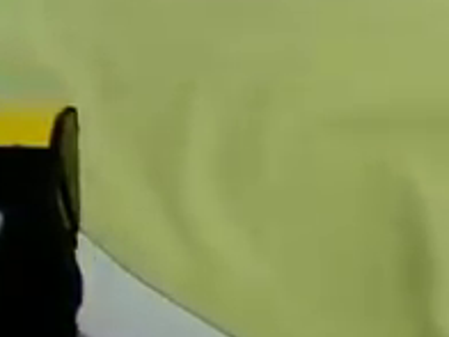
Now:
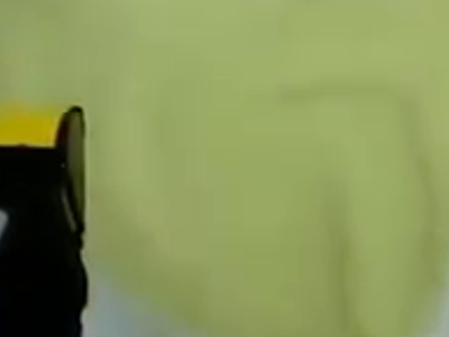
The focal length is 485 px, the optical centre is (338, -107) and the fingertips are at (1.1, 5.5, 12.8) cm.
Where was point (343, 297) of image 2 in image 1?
[419, 307]
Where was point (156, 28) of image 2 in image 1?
[216, 64]
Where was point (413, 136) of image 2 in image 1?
out of view
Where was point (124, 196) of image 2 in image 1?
[191, 219]
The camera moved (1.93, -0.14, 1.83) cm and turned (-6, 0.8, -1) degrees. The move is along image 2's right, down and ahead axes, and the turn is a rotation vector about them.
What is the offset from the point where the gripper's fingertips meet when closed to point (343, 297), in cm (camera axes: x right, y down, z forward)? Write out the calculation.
Match in image 1: (419, 307)
Lens distortion: too large to triangulate
Depth: about 11.6 cm
Right of the camera: about 0.2 cm
Down from the camera: about 13.0 cm
Offset = (right, down, depth) - fingertips = (0.2, 13.0, 11.6) - (1.1, 5.5, 12.8) = (-0.9, 7.5, -1.2) cm
Between the fingers? no
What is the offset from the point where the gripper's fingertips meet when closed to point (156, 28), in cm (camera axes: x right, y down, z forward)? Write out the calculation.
Match in image 1: (216, 64)
Lens distortion: too large to triangulate
Depth: about 19.7 cm
Right of the camera: about -8.0 cm
Down from the camera: about 6.0 cm
Offset = (right, down, depth) - fingertips = (-8.0, 6.0, 19.7) - (1.1, 5.5, 12.8) = (-9.1, 0.5, 6.9) cm
Between the fingers? no
